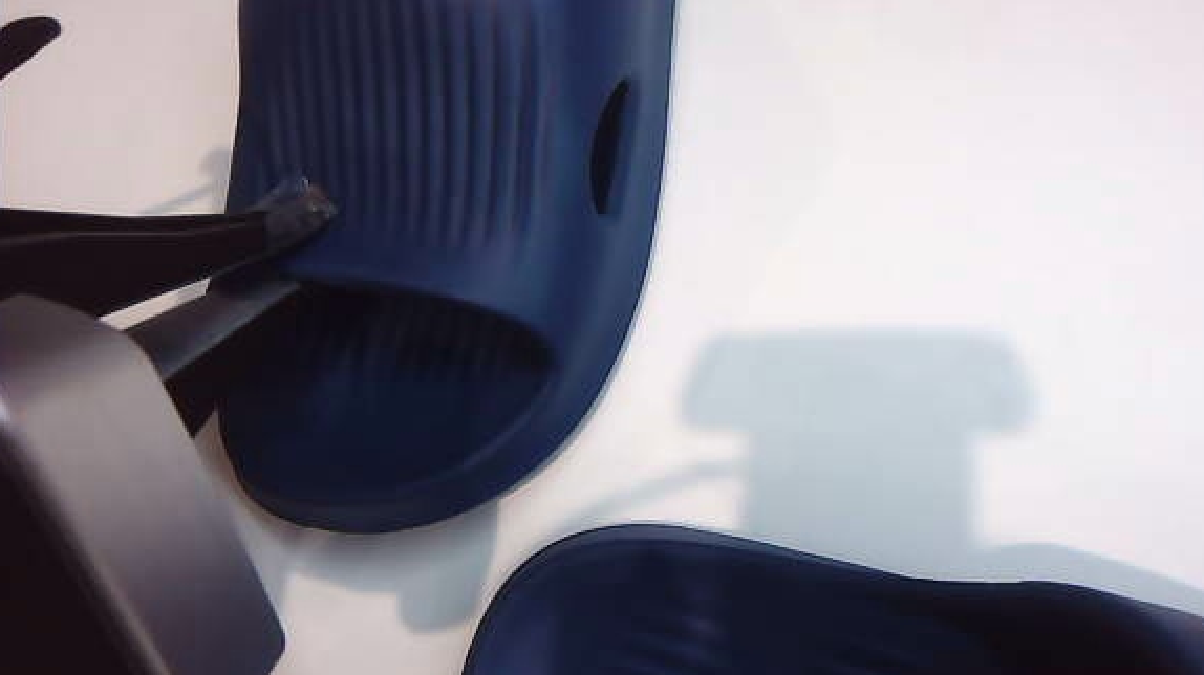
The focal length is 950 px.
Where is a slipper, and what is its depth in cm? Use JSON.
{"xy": [458, 45], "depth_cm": 22.5}
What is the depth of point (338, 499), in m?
0.229
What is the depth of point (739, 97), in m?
0.280
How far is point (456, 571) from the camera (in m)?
0.258
